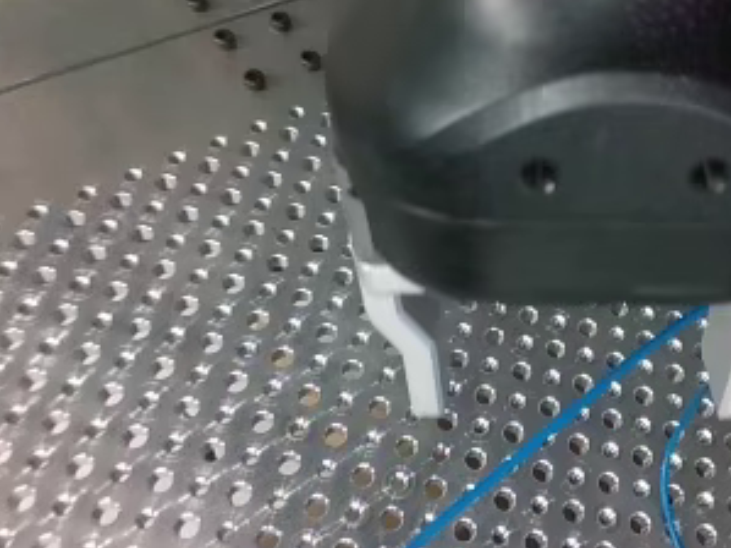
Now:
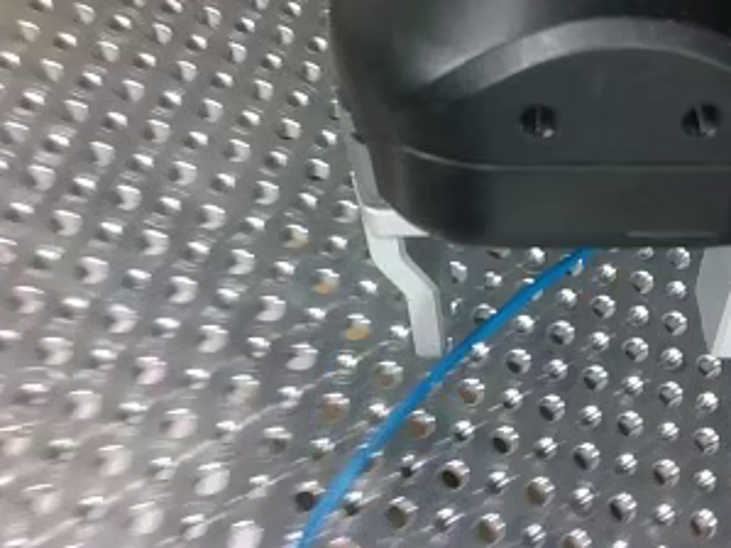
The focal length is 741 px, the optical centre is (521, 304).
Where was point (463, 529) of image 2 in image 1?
out of view
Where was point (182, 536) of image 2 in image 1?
out of view
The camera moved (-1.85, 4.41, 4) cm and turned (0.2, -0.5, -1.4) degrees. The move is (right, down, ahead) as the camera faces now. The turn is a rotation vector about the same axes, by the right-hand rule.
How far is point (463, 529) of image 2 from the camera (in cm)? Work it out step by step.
Match in image 1: out of view, so can't triangulate
Depth by eye ≈ 23.1 cm
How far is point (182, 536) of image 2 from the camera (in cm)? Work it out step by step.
Match in image 1: out of view, so can't triangulate
Depth by eye ≈ 21.4 cm
